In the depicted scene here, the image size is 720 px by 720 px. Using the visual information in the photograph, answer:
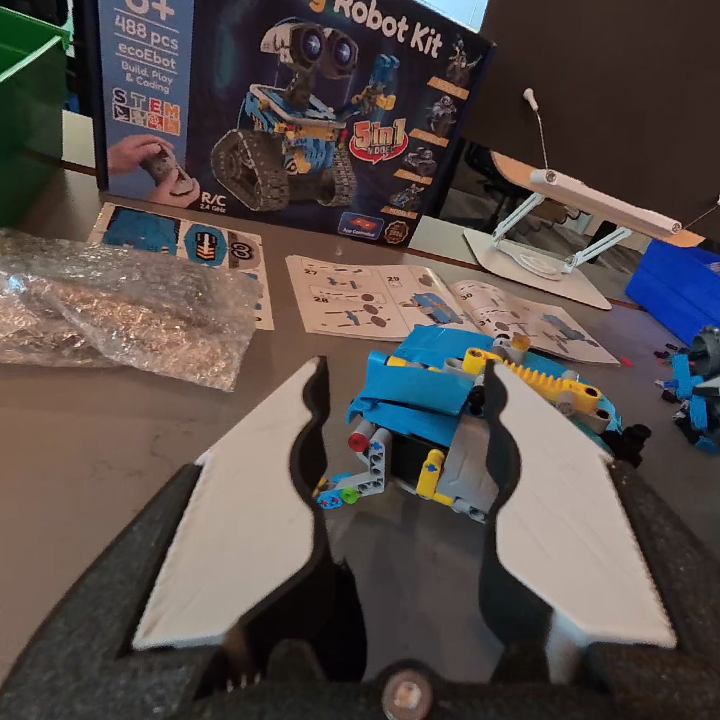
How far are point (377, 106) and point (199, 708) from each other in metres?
0.500

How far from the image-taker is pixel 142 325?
257mm

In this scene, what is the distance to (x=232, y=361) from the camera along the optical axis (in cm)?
26.9

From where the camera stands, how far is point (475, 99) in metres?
0.514

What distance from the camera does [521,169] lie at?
0.537 metres

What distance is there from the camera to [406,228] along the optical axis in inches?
22.35

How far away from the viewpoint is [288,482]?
86mm

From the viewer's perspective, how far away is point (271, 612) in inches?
2.49

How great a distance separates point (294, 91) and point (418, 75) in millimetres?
118

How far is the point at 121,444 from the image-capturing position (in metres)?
0.236

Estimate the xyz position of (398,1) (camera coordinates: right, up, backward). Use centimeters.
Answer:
(3.7, 29.6, -41.0)

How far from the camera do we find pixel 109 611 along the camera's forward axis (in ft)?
0.216

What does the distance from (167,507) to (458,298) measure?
0.448 meters

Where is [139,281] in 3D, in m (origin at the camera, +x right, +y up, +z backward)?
(-0.118, 0.040, -0.272)

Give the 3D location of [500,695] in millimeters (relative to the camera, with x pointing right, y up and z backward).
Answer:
(16, -39, -46)
